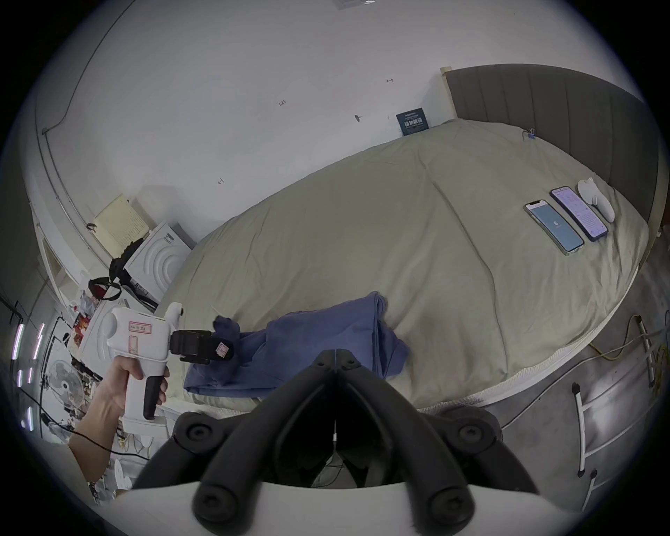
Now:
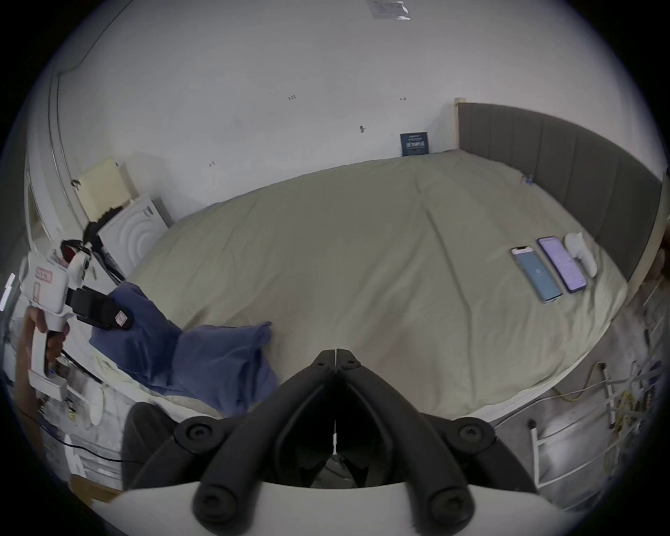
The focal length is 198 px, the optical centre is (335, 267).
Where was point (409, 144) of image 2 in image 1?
[407, 123]
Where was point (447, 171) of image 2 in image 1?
[448, 142]
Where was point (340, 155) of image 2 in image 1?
[343, 148]
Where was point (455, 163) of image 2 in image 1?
[455, 132]
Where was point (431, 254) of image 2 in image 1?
[445, 224]
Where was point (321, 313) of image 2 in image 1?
[345, 299]
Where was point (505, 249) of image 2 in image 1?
[518, 206]
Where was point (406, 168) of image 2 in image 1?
[408, 147]
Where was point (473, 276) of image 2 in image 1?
[490, 239]
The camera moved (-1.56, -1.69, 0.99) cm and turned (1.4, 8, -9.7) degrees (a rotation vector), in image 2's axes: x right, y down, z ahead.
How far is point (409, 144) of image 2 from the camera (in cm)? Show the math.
Match in image 1: (407, 123)
Lens distortion: too large to triangulate
Estimated depth ≈ 101.5 cm
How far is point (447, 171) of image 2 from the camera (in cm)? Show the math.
Match in image 1: (448, 142)
Lens distortion: too large to triangulate
Estimated depth ≈ 65.1 cm
